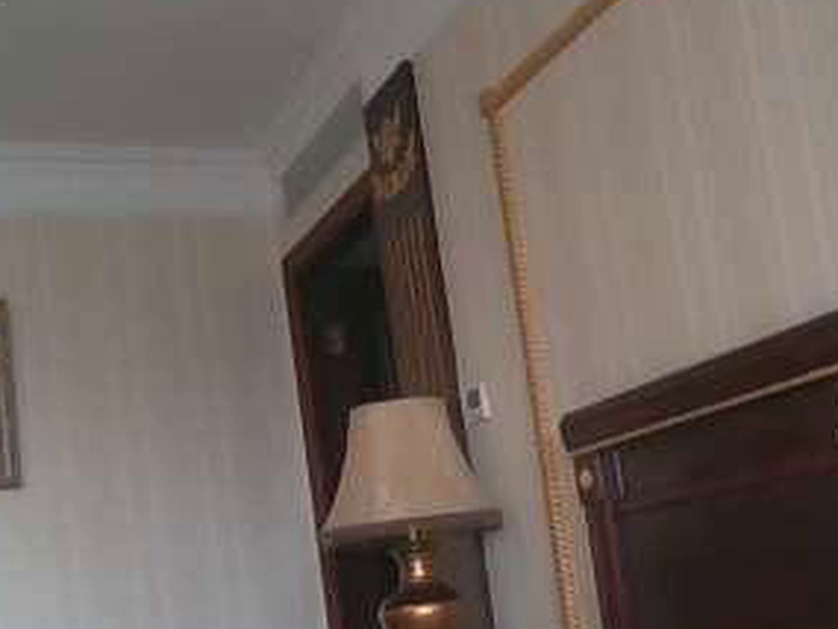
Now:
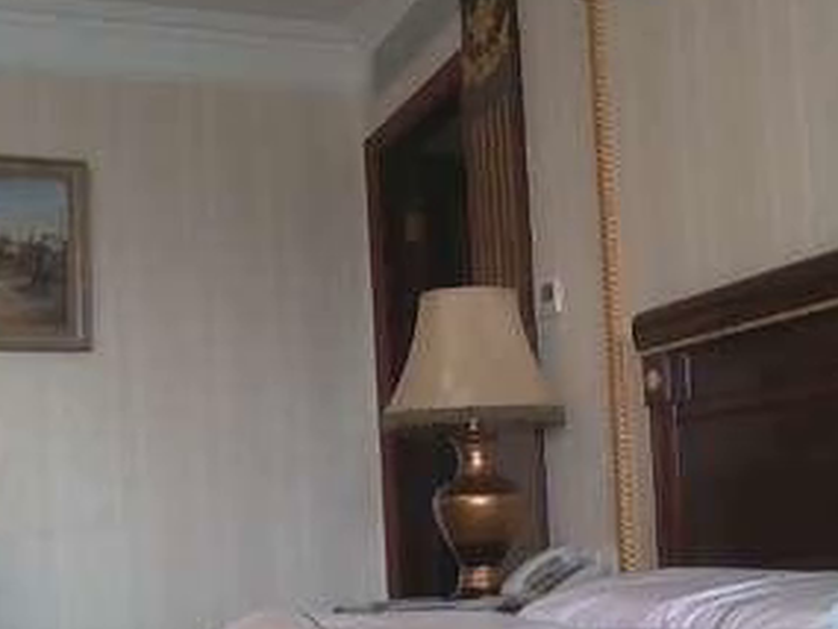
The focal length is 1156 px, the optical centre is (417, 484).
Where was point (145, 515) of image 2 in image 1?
out of view
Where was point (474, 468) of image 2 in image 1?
[416, 578]
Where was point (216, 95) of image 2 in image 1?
[131, 226]
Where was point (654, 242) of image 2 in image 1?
[574, 344]
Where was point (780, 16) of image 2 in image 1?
[674, 125]
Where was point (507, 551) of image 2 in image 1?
out of view
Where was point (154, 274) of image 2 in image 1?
[80, 406]
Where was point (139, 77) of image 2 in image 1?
[54, 214]
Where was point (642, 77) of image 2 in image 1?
[548, 188]
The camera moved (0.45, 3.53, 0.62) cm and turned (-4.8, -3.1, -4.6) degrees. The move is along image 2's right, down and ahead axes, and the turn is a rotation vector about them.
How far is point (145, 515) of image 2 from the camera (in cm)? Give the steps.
In image 1: out of view, so can't triangulate
Estimated depth ≈ 375.4 cm
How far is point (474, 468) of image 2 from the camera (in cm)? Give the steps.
In image 1: (416, 578)
Lens distortion: small
With the camera's turn undone = (416, 578) rotated by (4.8, 3.1, 4.6) degrees = (475, 483)
Disparity in y = 483 - 468 = 15 px
Pixels from centre = 483 - 484 = -1 px
Depth = (focal length * move down - pixels from centre * move ahead) / disparity = (1156 * 3.53 - (-1) * 0.62) / 15 = (4080.68 - (-0.62)) / 15 = 4081.3 / 15 = 272.1 cm
